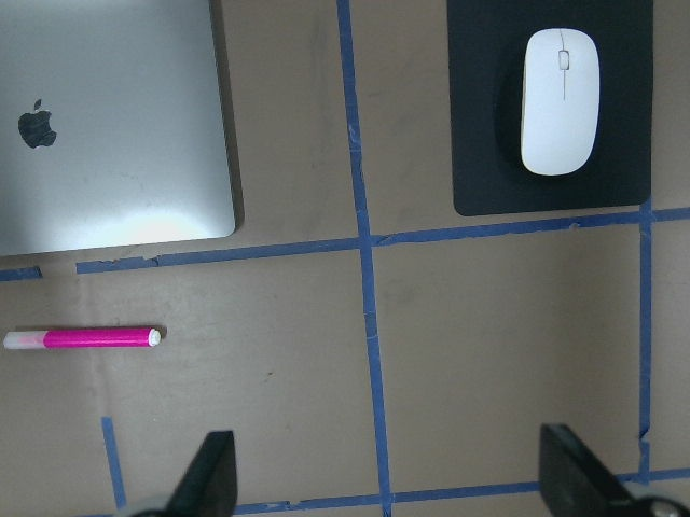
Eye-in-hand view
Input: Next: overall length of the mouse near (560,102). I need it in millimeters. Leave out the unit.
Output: 112
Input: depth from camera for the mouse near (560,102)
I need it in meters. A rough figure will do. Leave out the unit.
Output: 0.39
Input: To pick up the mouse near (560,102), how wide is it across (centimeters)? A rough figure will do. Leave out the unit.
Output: 6
